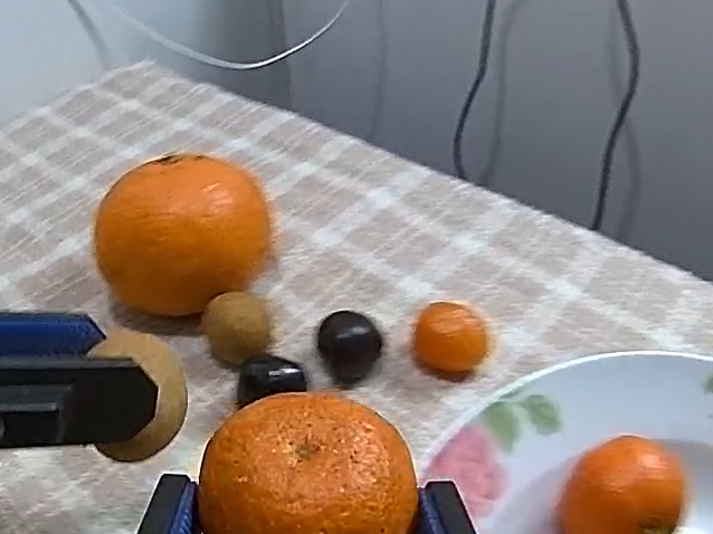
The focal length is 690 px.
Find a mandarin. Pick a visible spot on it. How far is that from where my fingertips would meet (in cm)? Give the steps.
Where the fingertips would meet: pixel (305, 512), depth: about 12.9 cm
Mandarin: pixel (307, 498), depth: about 10.5 cm
Forward = object depth - fingertip depth = 10.5 - 12.9 = -2.4 cm
Right of the fingertips: about 0.0 cm
Down from the fingertips: about -0.9 cm
Total distance = sqrt(forward^2 + right^2 + down^2) = sqrt((-2.4)^2 + 0.0^2 + (-0.9)^2) = 2.6 cm
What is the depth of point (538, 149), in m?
0.493
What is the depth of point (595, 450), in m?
0.178
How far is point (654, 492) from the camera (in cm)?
16.0
